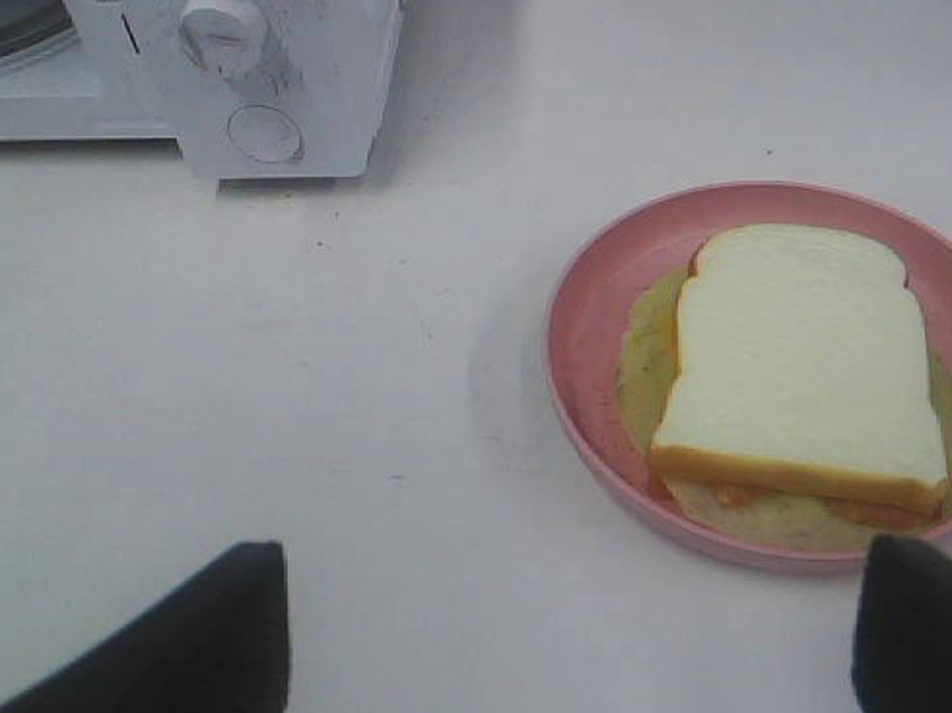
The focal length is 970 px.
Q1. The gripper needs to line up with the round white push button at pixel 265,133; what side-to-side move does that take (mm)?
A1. Maybe 149 mm to the left.

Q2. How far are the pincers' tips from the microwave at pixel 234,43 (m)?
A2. 0.396 m away.

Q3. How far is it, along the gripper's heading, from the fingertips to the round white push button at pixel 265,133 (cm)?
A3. It's 41.0 cm.

